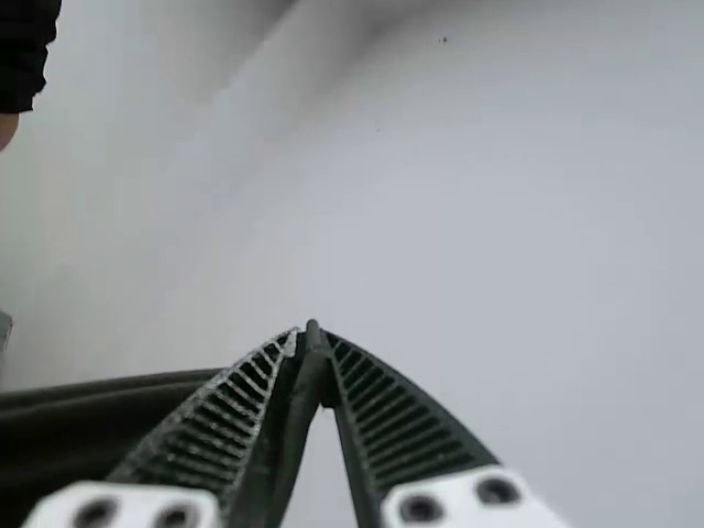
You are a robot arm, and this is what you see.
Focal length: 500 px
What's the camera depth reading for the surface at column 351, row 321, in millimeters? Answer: approximately 781 millimetres
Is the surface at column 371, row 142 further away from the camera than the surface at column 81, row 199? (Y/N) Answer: N
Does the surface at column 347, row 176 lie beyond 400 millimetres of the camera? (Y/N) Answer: Y
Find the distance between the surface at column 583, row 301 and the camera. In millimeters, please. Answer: approximately 528 millimetres
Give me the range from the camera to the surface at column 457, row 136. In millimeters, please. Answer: approximately 823 millimetres
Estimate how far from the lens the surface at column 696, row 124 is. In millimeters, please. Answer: approximately 537 millimetres
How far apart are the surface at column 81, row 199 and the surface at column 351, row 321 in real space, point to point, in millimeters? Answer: approximately 901 millimetres
